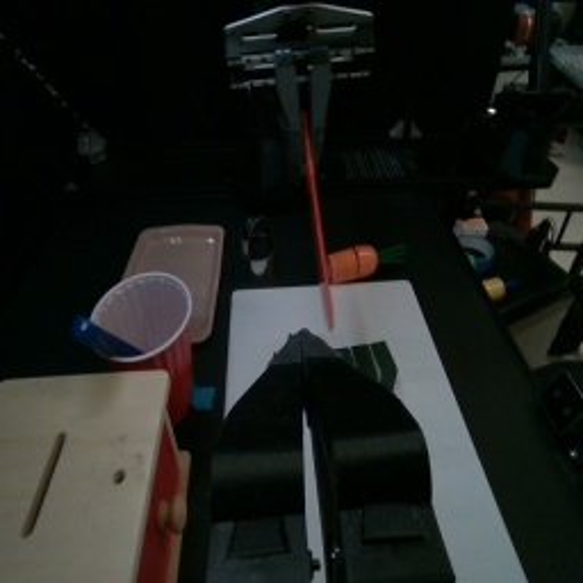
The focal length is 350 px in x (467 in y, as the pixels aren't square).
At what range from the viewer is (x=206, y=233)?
23.17 inches
